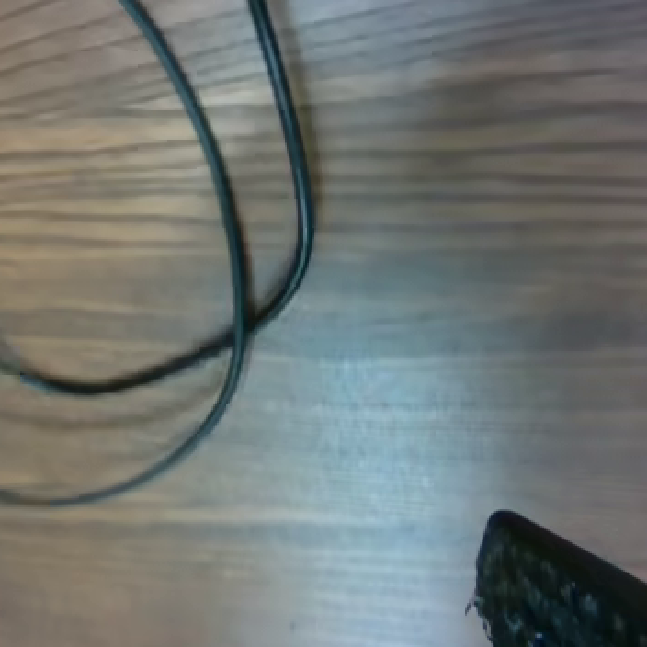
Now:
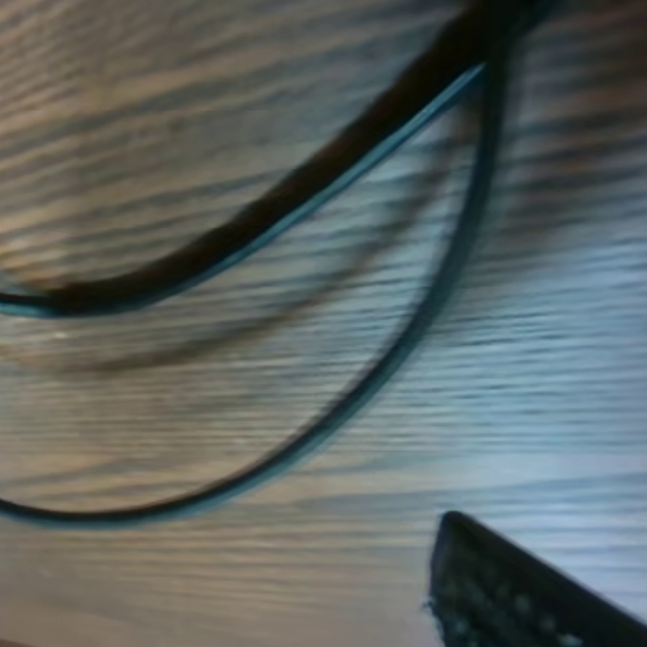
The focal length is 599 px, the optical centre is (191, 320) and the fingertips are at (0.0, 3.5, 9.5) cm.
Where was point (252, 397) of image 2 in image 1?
[133, 454]
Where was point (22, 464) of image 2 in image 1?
out of view
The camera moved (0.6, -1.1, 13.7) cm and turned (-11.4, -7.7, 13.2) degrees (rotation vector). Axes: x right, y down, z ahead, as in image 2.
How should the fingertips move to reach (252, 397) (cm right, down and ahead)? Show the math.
In image 1: (133, 454)
Lens distortion: small
Corrected for the turn = (133, 454) rotated by (11.4, 7.7, -13.2) degrees = (231, 334)
Disparity in y = 334 - 397 = -63 px
Pixels from centre = 334 - 320 = 14 px
Depth = (focal length × move down - pixels from centre × move ahead) / disparity = (599 × (-1.1) - 14 × 13.7) / (-63) = (-658.9 - 191.8) / (-63) = -850.7 / (-63) = 13.5 cm
Right of the camera = (x - centre x) × depth / focal length = (252 - 191) × 13.5 / 599 = 1.4 cm
Down from the camera = (y - centre y) × depth / focal length = (397 - 320) × 13.5 / 599 = 1.7 cm
From the fingertips = (right, down, depth) - fingertips = (1.4, 1.7, 13.5) - (0.0, 3.5, 9.5) = (1.4, -1.8, 4.0) cm
Between the fingers? no
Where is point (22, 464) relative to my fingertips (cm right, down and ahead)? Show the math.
In image 1: out of view, so can't triangulate
Estimated depth ≈ 19.0 cm
Right of the camera = (x - centre x) × depth / focal length = (22 - 191) × 19.0 / 599 = -5.4 cm
Down from the camera = (y - centre y) × depth / focal length = (464 - 320) × 19.0 / 599 = 4.6 cm
From the fingertips = (right, down, depth) - fingertips = (-5.4, 4.6, 19.0) - (0.0, 3.5, 9.5) = (-5.4, 1.1, 9.5) cm
Between the fingers? no
